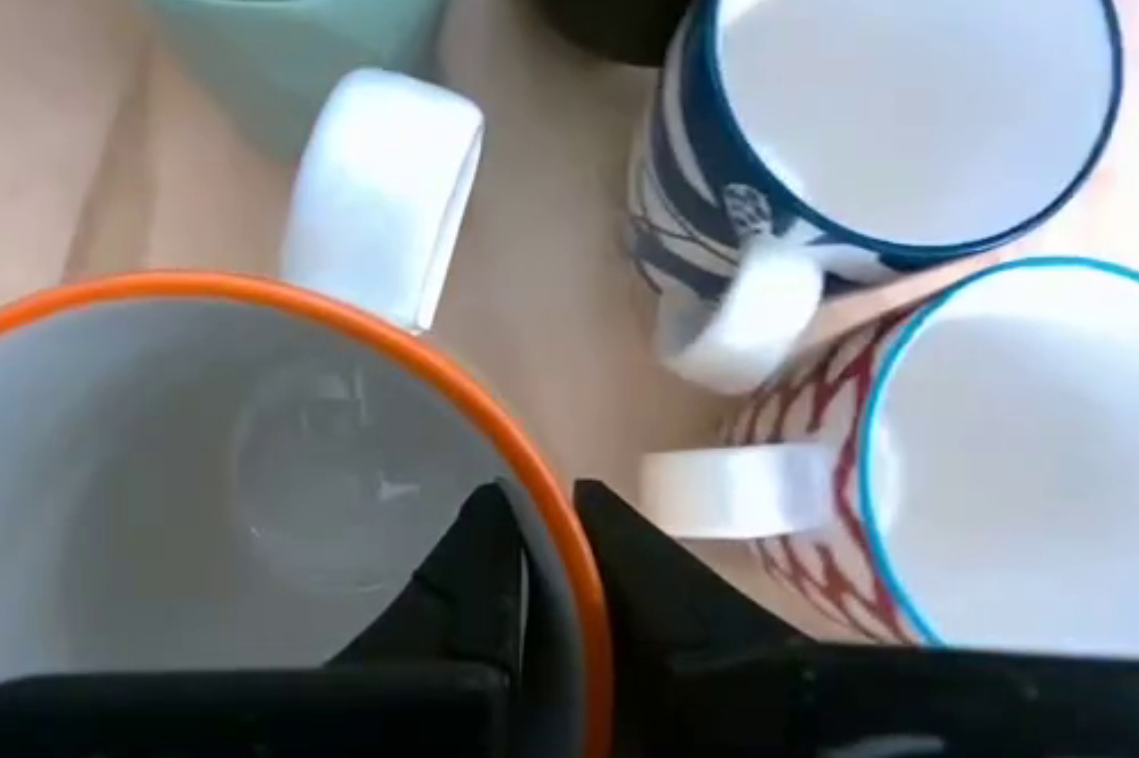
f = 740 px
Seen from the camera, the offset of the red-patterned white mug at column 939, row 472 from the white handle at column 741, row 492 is 0.04 meters right, 0.00 meters up and 0.00 meters back.
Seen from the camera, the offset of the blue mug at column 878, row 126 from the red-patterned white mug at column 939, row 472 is 0.01 meters left, 0.07 meters up and 0.01 meters forward.
